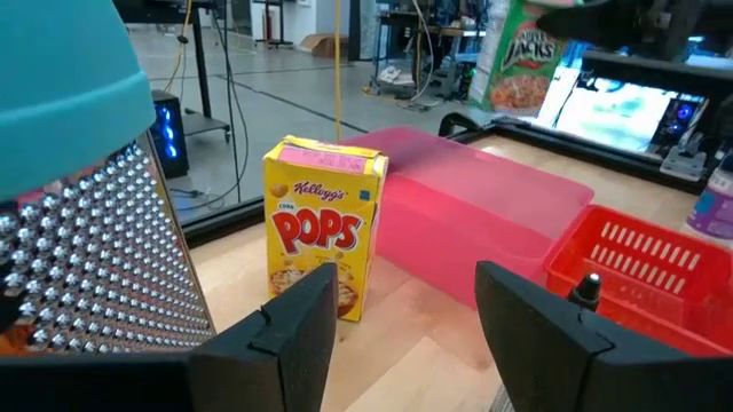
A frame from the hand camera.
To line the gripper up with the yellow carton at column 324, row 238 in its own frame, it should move 4.1 centimeters left and 4.9 centimeters down.
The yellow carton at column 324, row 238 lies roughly 14.9 centimeters from the fingertips.
